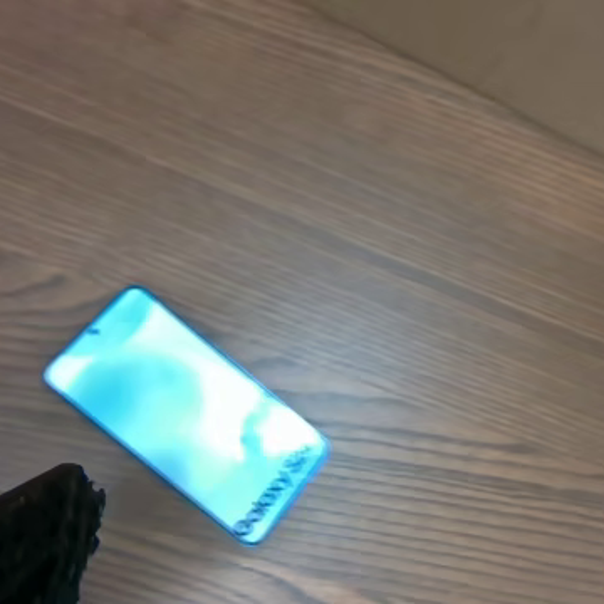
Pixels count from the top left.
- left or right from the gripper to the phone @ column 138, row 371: Left
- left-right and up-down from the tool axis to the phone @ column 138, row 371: Left: 129 mm, then down: 102 mm
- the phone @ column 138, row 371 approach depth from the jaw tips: 194 mm
